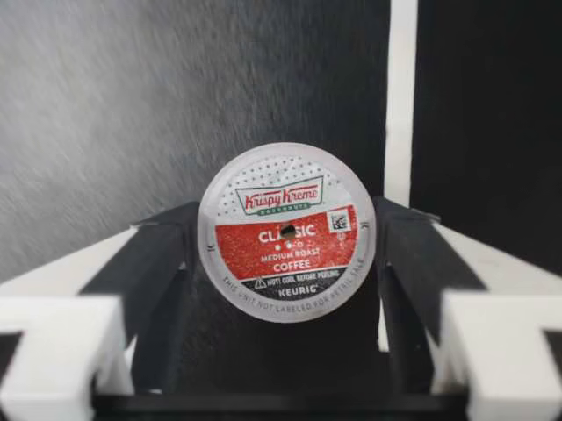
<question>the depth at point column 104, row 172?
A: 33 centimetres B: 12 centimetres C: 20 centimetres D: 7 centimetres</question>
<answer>C</answer>
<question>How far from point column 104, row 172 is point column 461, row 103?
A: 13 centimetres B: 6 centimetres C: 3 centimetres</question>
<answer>A</answer>
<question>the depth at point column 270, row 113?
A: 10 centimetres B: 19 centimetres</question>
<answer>B</answer>
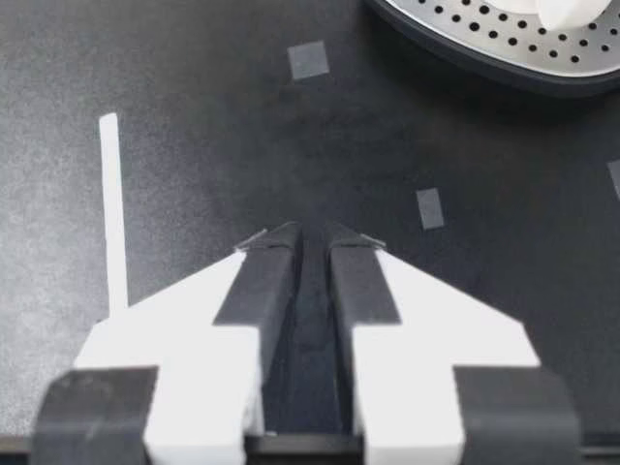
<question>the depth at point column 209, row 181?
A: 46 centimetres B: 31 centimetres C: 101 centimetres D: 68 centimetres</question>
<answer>B</answer>
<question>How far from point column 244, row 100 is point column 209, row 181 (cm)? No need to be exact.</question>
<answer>5 centimetres</answer>
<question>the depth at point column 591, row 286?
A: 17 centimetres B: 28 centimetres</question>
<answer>B</answer>
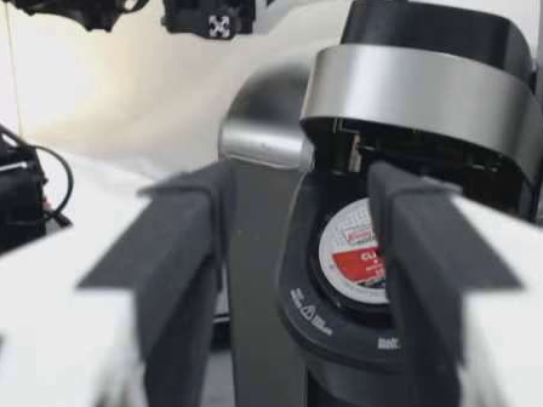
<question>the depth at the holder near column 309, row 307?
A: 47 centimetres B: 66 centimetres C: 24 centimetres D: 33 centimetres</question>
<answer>D</answer>
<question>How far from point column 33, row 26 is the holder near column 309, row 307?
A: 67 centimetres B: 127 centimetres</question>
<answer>A</answer>
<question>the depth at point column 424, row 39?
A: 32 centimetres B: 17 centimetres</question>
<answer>A</answer>
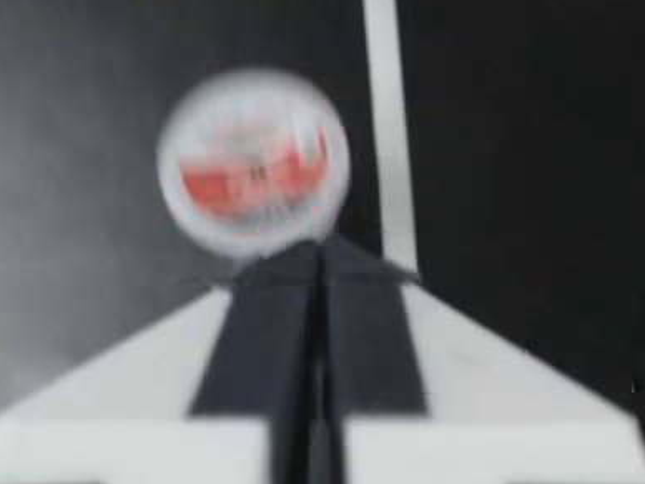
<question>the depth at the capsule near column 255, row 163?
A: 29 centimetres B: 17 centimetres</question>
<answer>A</answer>
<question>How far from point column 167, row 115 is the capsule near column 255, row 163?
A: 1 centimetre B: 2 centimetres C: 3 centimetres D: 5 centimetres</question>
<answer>D</answer>
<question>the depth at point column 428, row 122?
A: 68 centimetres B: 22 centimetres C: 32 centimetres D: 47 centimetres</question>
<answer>C</answer>
